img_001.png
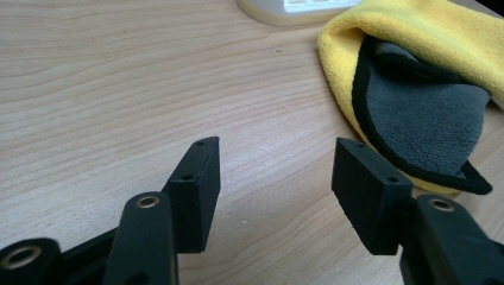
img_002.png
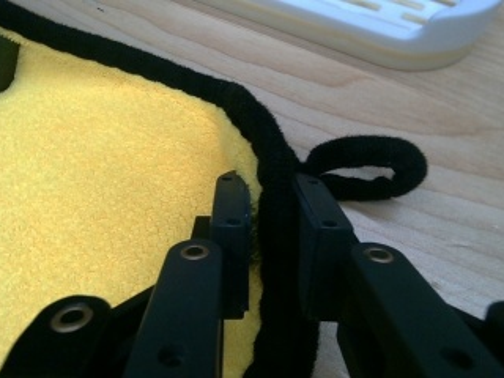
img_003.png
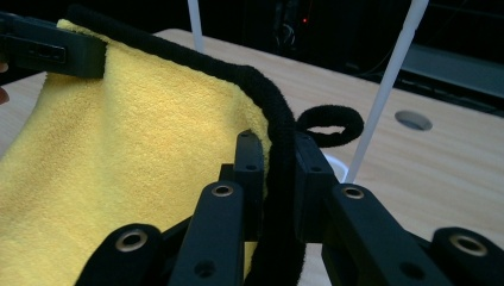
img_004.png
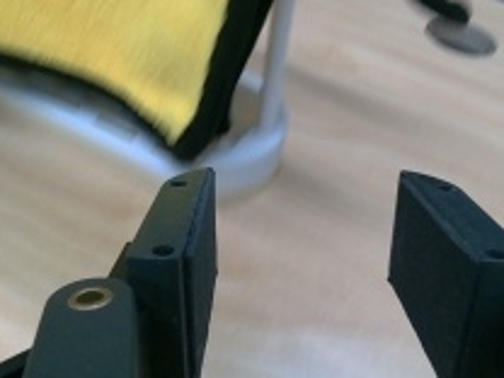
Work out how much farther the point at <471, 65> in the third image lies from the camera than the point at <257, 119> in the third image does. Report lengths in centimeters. 116.9 centimeters
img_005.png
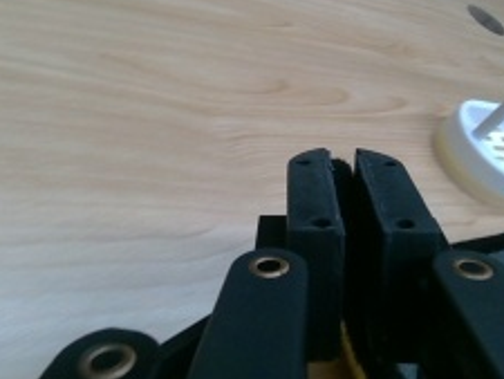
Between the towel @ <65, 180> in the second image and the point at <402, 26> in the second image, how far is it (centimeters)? 14.1 centimeters
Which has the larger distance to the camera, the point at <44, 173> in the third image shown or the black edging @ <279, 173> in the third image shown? the point at <44, 173> in the third image shown
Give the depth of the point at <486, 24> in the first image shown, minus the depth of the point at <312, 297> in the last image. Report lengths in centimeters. 16.6 centimeters
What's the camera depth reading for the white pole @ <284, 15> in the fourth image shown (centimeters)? 18.2 centimeters
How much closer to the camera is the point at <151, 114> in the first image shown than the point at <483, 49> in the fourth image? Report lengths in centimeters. 20.0 centimeters
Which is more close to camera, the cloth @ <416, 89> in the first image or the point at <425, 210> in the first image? the point at <425, 210> in the first image
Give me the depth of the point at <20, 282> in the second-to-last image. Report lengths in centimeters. 18.6 centimeters
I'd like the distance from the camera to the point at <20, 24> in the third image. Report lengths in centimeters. 12.8 centimeters
